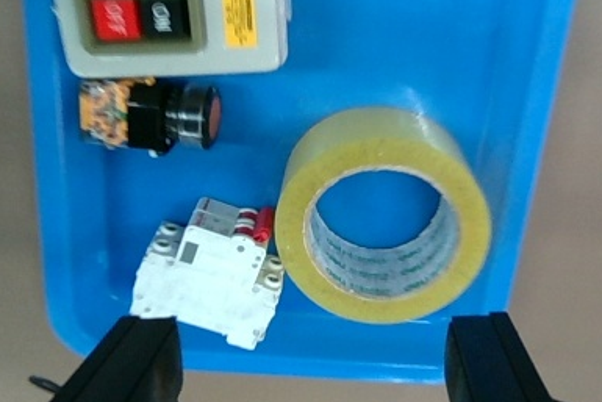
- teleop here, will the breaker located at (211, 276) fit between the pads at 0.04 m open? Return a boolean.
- false
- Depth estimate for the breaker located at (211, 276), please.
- 33.1 cm
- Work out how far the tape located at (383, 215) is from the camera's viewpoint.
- 36.0 cm
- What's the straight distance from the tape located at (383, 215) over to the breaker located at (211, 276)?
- 10.4 cm
